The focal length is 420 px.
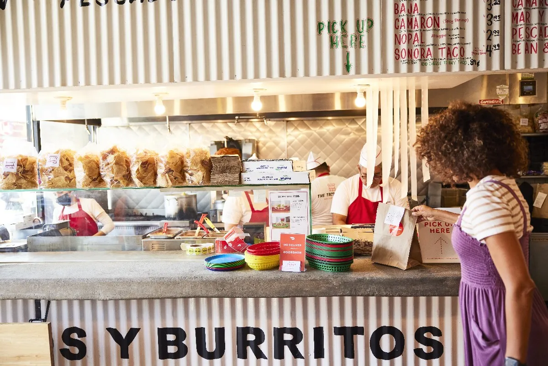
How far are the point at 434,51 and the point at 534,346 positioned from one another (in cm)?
157

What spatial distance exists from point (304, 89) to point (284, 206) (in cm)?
92

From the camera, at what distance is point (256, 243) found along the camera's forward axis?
2.73 metres

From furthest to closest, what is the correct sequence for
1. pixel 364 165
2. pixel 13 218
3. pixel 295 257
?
pixel 364 165
pixel 13 218
pixel 295 257

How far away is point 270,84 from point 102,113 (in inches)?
107

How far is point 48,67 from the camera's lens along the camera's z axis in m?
2.57

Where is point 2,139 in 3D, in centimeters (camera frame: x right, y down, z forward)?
(-314, -50, 484)

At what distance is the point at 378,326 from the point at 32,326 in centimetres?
198

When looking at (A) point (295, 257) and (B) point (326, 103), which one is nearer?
(A) point (295, 257)

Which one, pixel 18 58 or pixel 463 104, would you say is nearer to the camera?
pixel 463 104

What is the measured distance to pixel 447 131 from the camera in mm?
1767

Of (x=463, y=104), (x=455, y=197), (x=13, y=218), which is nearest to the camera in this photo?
(x=463, y=104)

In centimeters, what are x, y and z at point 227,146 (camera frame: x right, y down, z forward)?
(-69, -53, 611)

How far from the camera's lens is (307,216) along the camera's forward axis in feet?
8.31

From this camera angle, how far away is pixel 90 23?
2521 millimetres

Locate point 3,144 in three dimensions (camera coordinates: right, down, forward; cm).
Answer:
(-174, -25, 268)

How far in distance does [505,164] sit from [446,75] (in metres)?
0.93

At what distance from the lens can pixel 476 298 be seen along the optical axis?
70.8 inches

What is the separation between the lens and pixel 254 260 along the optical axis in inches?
91.4

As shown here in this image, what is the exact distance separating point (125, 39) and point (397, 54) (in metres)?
1.61

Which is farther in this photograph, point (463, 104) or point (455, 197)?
point (455, 197)

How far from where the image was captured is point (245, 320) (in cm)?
249

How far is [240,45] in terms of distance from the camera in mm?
2443
